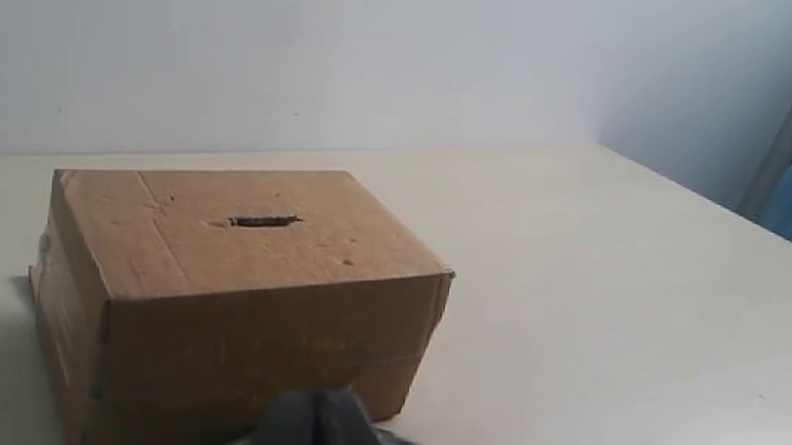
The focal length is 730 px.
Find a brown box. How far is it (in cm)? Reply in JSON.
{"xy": [196, 294], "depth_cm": 32.9}
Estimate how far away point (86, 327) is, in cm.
33.5
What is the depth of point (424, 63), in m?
0.824
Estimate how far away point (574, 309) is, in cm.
61.6
